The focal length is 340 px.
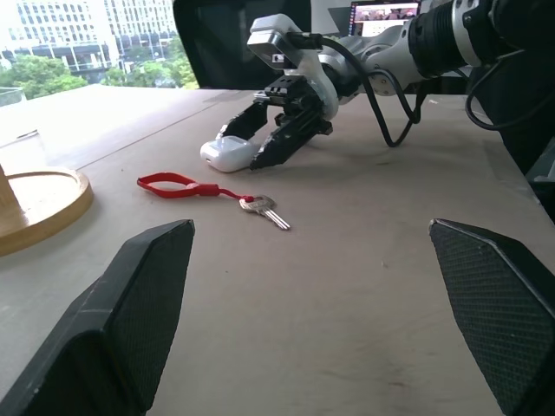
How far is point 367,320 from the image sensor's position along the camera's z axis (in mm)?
169

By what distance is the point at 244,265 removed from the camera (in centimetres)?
20.8

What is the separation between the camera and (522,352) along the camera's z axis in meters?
0.064

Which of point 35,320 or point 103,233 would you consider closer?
point 35,320

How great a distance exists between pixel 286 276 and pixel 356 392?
0.075m

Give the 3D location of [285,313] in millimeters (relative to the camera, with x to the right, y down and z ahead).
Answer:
(4, 54, 175)

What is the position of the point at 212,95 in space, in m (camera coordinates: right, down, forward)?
(-0.142, -0.245, 0.739)

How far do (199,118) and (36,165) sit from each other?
0.763 ft

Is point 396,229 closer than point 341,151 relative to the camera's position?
Yes

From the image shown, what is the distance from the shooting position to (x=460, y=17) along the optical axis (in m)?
0.279

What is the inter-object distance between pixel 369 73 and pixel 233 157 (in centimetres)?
16.3

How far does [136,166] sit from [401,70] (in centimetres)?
28.5

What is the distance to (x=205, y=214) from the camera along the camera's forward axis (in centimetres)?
26.3

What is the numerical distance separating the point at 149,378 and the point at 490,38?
33.4cm

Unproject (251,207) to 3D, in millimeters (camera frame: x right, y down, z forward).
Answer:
(-21, -1, 264)

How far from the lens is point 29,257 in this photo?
0.228 metres

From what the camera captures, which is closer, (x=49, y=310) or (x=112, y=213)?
(x=49, y=310)

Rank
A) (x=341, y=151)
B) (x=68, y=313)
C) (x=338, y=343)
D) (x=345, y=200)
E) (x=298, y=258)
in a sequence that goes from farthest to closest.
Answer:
(x=341, y=151) → (x=345, y=200) → (x=298, y=258) → (x=338, y=343) → (x=68, y=313)

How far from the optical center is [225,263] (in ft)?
0.691

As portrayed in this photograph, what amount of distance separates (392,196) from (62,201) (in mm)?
263

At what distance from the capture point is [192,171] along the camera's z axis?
0.340m

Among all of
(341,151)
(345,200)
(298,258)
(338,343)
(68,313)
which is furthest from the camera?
(341,151)

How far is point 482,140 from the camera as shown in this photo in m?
0.382
